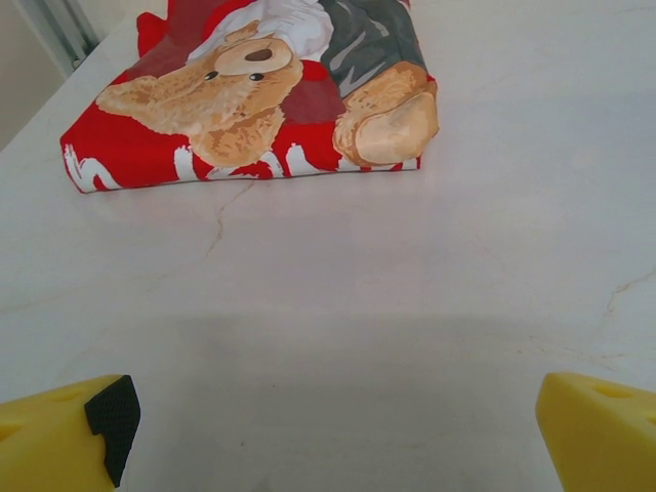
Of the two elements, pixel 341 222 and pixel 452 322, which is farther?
pixel 341 222

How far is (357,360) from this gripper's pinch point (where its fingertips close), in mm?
66

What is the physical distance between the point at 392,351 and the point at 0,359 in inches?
6.70

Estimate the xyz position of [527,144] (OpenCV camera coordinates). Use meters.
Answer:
(0.112, -0.057, 0.226)

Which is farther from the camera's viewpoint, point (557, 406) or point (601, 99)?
point (601, 99)

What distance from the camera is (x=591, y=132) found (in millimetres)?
227

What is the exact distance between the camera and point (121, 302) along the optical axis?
0.188m

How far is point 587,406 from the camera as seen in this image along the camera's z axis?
0.250 ft

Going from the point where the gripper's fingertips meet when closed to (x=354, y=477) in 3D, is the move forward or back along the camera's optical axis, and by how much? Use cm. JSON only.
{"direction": "forward", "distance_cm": 3.9}

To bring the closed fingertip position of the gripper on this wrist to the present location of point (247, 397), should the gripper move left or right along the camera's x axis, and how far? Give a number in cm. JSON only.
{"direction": "left", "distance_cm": 3.2}

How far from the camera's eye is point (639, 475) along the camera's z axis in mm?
64

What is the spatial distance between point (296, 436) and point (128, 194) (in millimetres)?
172

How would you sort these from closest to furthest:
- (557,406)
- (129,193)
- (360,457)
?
(557,406)
(360,457)
(129,193)

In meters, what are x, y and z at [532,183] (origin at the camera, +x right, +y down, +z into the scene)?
(0.105, -0.032, 0.207)

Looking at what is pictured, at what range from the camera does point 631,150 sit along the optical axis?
214 mm

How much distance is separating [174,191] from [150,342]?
0.314 ft

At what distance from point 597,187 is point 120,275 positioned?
242 millimetres

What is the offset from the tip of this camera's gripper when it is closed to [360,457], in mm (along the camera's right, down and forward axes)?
(9, 37, 42)

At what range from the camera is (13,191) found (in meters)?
0.251

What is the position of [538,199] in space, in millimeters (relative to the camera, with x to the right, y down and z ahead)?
(105, -23, 200)

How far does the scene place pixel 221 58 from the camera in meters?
0.259

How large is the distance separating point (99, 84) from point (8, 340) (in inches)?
9.09

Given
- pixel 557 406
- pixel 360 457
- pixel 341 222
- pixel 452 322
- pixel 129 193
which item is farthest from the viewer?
pixel 129 193

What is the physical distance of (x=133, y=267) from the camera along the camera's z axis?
0.201 m

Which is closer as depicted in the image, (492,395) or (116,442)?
(116,442)

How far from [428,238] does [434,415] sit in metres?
0.081

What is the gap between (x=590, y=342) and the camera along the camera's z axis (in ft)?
0.498
